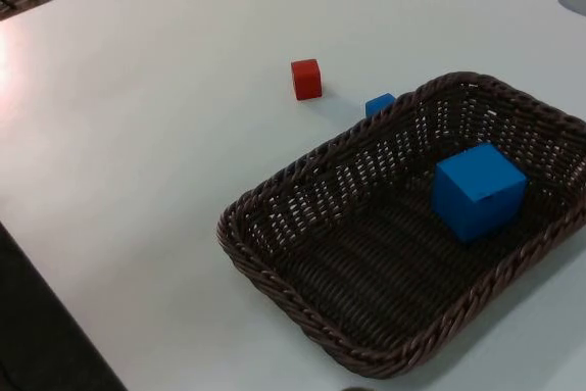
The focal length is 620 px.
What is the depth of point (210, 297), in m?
0.506
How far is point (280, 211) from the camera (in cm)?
49.3
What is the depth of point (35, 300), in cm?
152.0
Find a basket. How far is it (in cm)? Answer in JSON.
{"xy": [339, 237], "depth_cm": 52.9}
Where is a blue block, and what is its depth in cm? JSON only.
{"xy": [477, 194], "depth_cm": 47.0}
